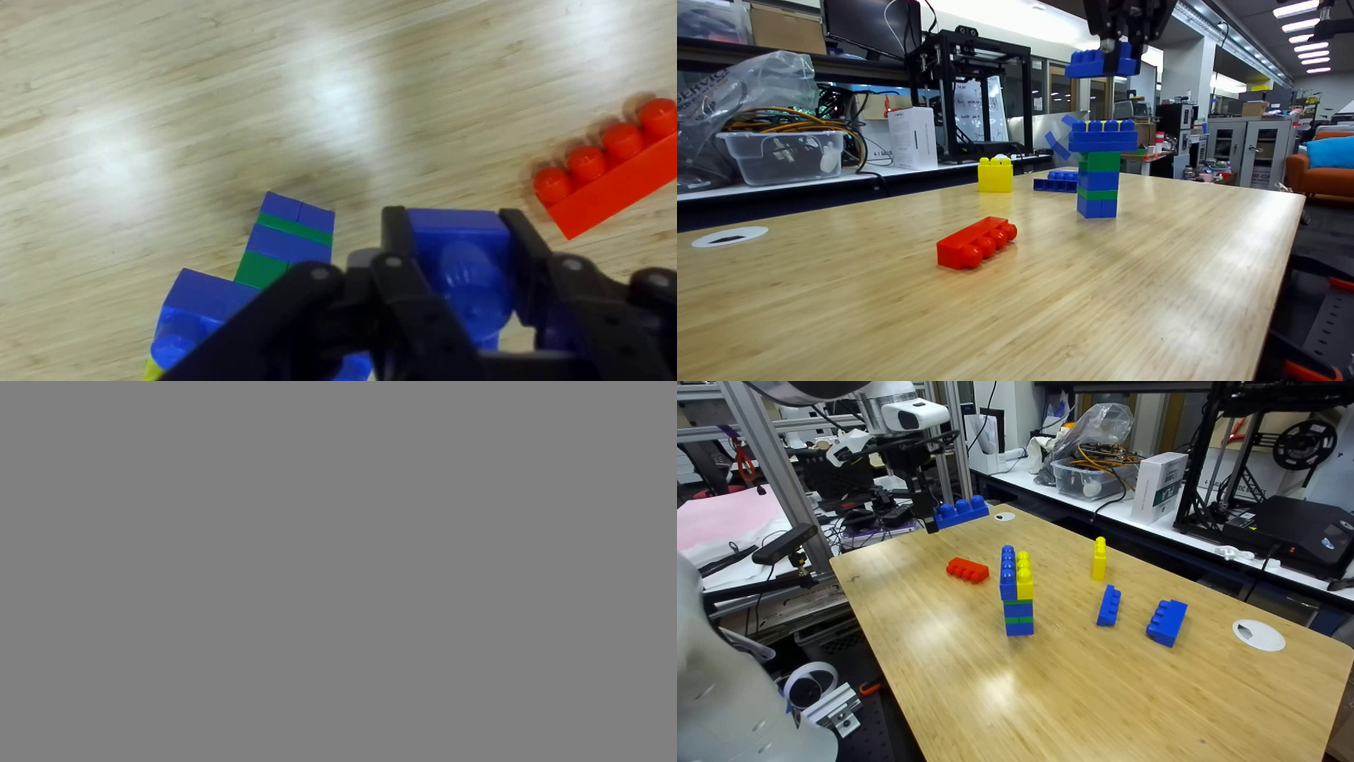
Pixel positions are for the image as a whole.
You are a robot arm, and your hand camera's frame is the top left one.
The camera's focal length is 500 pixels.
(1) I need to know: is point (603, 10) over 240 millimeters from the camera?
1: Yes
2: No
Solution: 1
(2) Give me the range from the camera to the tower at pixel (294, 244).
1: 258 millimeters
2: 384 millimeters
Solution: 2
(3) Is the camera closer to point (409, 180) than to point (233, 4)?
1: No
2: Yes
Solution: 1
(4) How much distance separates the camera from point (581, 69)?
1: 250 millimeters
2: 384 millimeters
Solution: 2
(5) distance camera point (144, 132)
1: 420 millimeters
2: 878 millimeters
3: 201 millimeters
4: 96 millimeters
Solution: 1
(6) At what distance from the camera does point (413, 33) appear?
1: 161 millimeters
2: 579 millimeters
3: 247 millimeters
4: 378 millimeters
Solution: 4
